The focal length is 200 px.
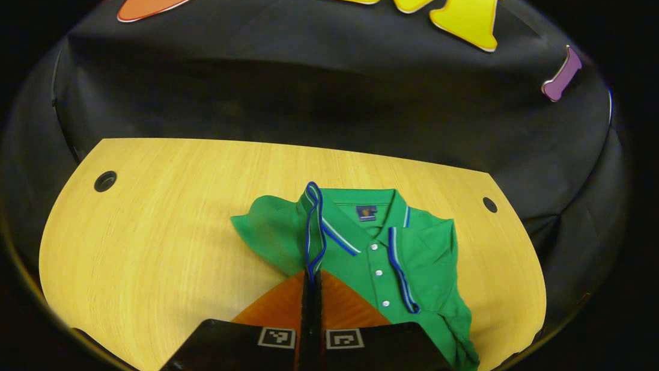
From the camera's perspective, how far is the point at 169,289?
0.127 m

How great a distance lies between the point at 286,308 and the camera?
72mm

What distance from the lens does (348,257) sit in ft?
0.617

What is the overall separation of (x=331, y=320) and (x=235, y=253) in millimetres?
167

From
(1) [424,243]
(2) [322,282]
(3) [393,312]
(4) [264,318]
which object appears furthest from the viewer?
(1) [424,243]

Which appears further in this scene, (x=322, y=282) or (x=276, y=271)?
(x=276, y=271)

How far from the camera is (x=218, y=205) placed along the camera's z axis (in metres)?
0.226

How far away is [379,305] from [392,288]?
0.025 metres

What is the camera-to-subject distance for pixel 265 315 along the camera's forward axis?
63mm

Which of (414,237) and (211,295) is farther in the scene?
(414,237)

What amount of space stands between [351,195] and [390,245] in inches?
3.50

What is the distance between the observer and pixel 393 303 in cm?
16.1

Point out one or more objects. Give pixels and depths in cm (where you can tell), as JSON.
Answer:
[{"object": "wooden tabletop", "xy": [151, 256]}, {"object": "green polo shirt", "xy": [403, 268], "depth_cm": 18.9}]

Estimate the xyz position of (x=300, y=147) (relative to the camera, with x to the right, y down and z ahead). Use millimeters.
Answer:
(-52, -79, 345)

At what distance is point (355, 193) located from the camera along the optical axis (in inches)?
10.17

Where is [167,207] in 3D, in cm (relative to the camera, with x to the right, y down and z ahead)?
(-22.6, 3.6, 20.0)

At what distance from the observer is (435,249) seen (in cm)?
21.9

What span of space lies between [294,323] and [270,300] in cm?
2.5
